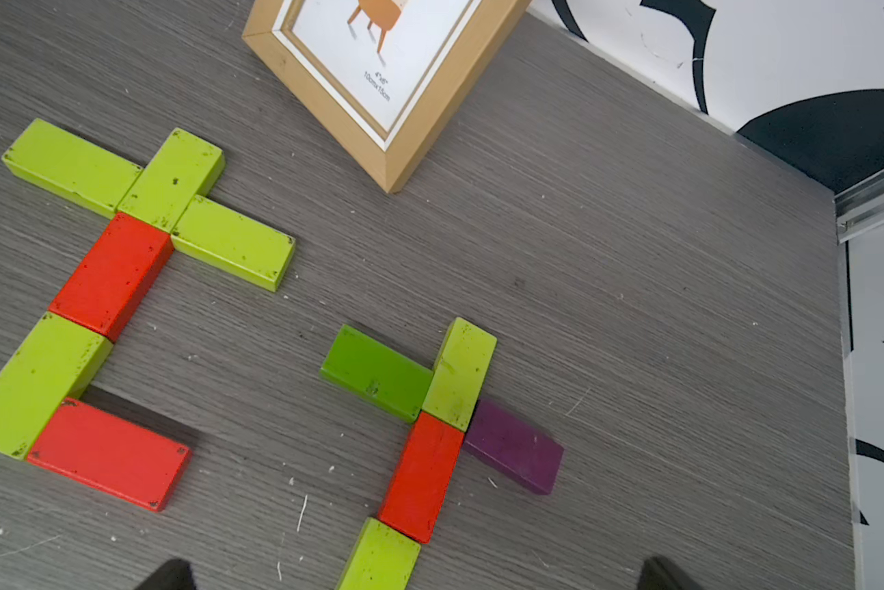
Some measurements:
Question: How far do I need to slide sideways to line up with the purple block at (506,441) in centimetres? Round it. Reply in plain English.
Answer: To be in line with the purple block at (506,441), the fingertips should slide 5 cm right.

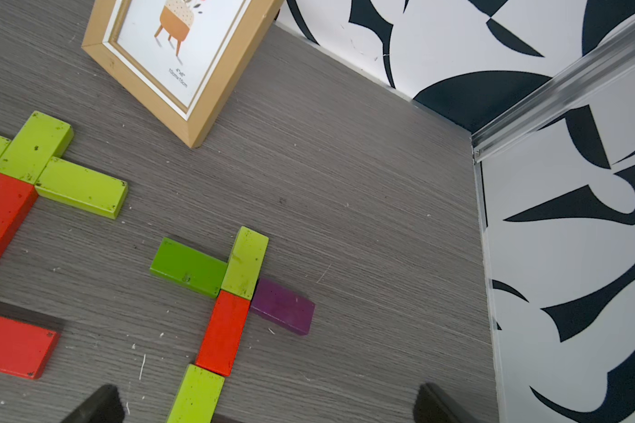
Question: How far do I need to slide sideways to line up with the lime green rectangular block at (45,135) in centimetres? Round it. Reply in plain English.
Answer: To be in line with the lime green rectangular block at (45,135), the fingertips should slide 19 cm left.

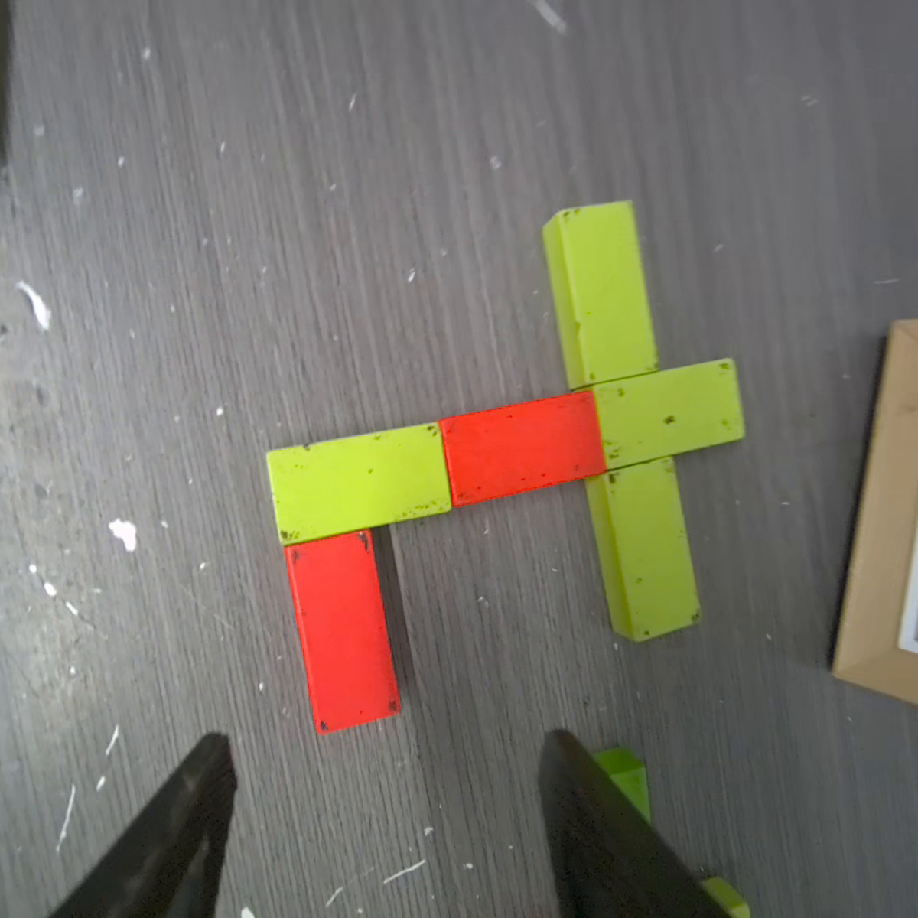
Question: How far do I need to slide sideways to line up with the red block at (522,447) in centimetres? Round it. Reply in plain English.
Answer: To be in line with the red block at (522,447), the fingertips should slide 4 cm right.

